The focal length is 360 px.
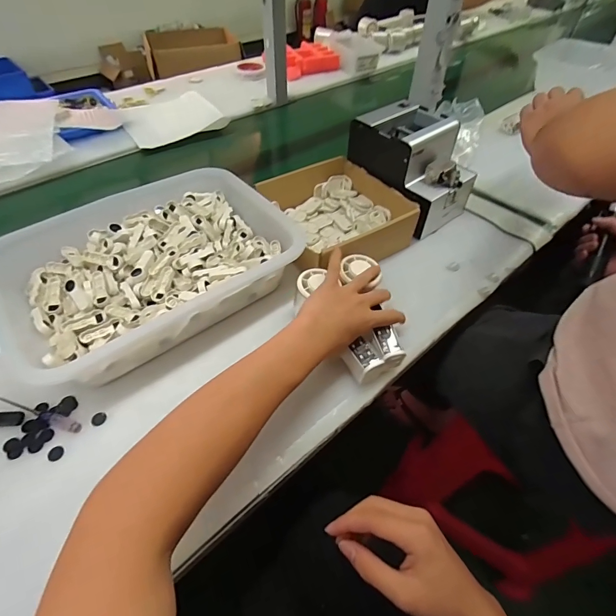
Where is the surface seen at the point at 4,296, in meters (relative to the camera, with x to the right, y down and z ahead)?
(-0.354, -0.014, 0.421)

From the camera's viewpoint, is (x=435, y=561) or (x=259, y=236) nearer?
(x=435, y=561)

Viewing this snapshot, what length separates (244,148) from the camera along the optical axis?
108.9cm

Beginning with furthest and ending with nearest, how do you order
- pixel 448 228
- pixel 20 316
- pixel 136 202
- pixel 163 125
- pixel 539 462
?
pixel 163 125 → pixel 448 228 → pixel 136 202 → pixel 539 462 → pixel 20 316

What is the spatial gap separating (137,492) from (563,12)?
94.89 inches

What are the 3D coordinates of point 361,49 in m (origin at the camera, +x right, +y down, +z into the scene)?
(0.153, -0.745, 1.038)

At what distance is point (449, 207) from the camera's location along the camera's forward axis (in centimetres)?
59.4

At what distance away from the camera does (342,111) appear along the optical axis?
1136 millimetres

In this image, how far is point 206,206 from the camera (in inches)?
22.21

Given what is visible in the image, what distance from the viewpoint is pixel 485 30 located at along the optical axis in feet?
4.610

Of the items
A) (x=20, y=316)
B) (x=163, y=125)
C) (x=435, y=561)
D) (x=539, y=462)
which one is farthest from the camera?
(x=163, y=125)

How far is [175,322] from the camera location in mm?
425

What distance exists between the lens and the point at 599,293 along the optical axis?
486 millimetres

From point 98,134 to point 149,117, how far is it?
128 millimetres

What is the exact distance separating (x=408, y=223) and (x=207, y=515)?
17.76 inches

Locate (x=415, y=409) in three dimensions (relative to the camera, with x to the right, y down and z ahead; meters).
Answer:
(0.284, 0.269, 0.951)

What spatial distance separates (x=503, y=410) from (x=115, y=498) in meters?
0.457

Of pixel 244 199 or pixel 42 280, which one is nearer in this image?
pixel 42 280

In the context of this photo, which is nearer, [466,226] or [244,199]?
[244,199]

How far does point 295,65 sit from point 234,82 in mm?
186

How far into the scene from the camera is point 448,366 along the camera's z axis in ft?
1.770

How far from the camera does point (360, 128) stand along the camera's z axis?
57.5cm
